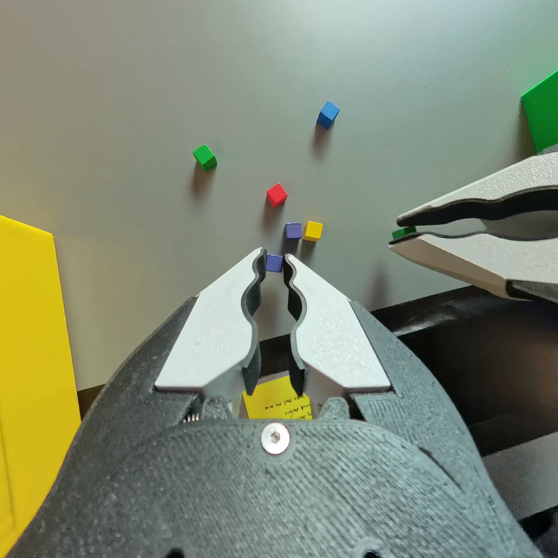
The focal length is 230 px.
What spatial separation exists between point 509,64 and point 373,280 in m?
0.201

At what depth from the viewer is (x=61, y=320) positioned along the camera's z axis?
0.470ft

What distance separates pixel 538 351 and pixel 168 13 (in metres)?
0.362

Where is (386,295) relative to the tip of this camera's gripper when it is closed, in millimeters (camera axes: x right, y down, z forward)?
(79, 26, 18)

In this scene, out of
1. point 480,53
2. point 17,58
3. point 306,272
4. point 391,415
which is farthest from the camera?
point 480,53

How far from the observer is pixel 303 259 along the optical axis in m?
0.166

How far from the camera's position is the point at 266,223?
0.163 meters

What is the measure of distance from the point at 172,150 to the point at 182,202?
0.035 m

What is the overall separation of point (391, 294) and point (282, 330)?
0.084 metres

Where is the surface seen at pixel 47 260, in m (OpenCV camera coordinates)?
(-0.138, -0.011, 0.140)

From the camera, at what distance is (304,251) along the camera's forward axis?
0.544ft

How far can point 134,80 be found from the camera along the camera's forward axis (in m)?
0.156

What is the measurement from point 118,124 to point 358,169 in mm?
166

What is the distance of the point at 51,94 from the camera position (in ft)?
0.495

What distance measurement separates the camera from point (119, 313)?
15.3cm

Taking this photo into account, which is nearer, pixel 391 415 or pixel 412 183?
pixel 391 415

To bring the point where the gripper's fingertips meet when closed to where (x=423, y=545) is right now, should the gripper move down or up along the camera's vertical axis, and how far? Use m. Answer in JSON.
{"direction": "down", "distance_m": 0.057}

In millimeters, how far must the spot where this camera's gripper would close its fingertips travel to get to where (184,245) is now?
64

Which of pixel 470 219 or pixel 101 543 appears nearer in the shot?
pixel 101 543

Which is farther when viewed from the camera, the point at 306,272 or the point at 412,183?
the point at 412,183

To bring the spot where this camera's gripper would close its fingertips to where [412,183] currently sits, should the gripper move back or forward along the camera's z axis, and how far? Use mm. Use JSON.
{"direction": "forward", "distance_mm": 21}

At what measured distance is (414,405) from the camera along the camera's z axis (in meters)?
0.060

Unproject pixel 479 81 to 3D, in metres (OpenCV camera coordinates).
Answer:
(0.153, -0.151, 0.179)

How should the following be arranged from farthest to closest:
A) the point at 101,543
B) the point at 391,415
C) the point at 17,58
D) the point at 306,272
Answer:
the point at 17,58 → the point at 306,272 → the point at 391,415 → the point at 101,543

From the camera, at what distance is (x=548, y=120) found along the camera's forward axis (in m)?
0.171

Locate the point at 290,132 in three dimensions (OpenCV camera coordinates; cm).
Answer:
(0.8, -10.3, 16.6)

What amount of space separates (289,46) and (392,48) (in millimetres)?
77
